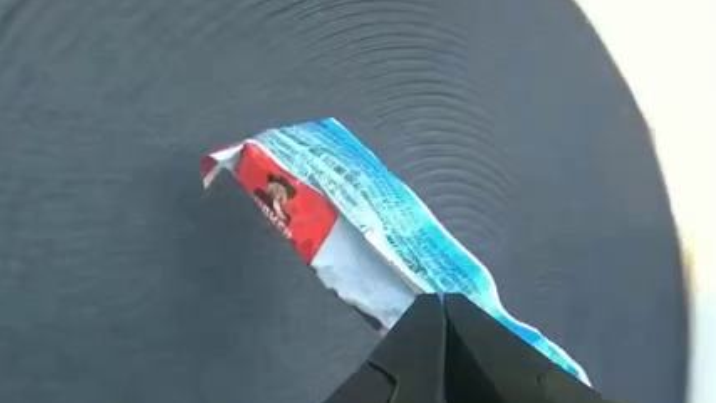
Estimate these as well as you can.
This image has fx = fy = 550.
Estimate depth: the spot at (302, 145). About 5.5 inches
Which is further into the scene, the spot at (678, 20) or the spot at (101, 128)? The spot at (678, 20)
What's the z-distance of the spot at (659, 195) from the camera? About 12.9 inches
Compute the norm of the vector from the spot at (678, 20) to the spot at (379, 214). About 14.4 inches
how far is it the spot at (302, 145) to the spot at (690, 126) About 13.3 inches
